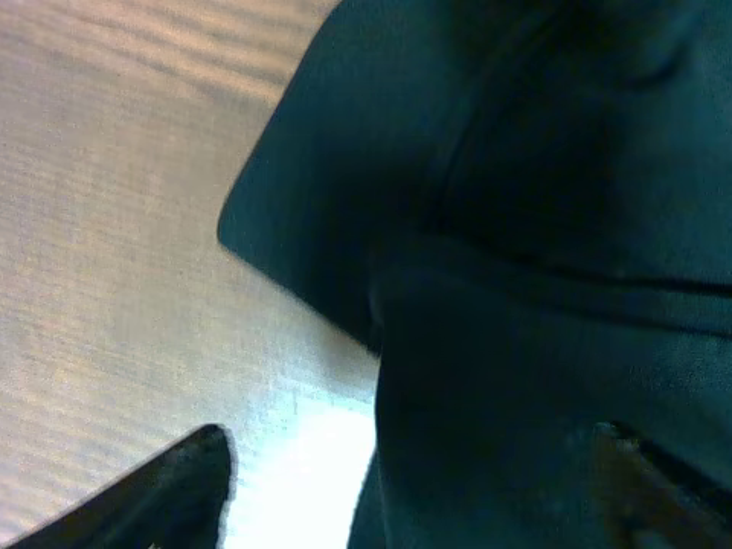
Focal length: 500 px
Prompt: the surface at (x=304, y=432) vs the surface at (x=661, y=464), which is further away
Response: surface at (x=304, y=432)

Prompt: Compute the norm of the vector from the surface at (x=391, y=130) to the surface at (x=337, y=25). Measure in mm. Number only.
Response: 42

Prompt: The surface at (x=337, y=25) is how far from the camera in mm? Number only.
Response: 176

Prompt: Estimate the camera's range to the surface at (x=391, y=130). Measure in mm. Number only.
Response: 173

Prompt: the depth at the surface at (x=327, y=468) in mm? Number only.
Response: 174

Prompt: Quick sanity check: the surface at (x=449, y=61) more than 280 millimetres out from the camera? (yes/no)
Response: No

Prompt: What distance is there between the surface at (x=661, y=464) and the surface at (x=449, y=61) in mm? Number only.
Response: 146

